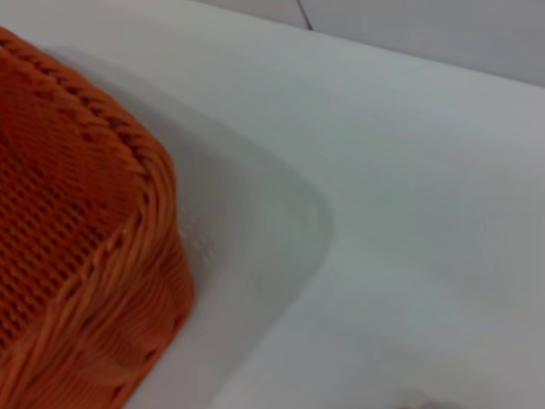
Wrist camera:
The z-distance from the camera to point (423,337) is 26.7 centimetres.
In terms of distance to the camera, between point (391,109) and point (479,287) the larger belongs to point (391,109).
The z-distance from the camera to point (524,266) is 27.0 centimetres.
From the lens, point (483,73) is about 33.1 centimetres away.
The range from the camera to point (479,341) is 25.9 centimetres.
Looking through the camera, point (198,183) is about 35.3 centimetres away.
